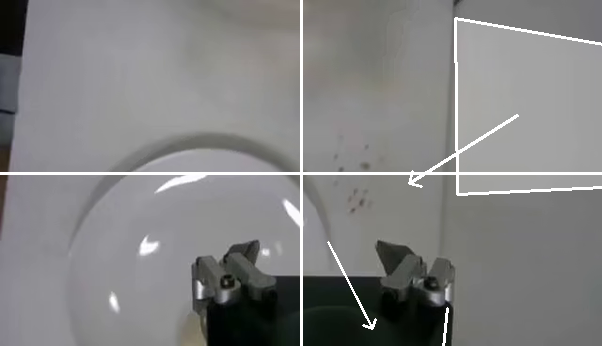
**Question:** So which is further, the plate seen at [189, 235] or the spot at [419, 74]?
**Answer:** the spot at [419, 74]

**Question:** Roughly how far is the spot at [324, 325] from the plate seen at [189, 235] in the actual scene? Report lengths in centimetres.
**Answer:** approx. 31.5 cm

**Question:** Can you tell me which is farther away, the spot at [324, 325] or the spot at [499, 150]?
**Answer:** the spot at [499, 150]

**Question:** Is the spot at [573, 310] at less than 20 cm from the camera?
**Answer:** no

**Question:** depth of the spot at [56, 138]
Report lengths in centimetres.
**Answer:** approx. 36.2 cm

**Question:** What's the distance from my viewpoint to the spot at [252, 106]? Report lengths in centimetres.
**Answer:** approx. 43.0 cm

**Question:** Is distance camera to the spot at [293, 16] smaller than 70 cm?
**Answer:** yes

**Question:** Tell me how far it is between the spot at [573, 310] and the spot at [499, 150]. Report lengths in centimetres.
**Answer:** approx. 20.4 cm

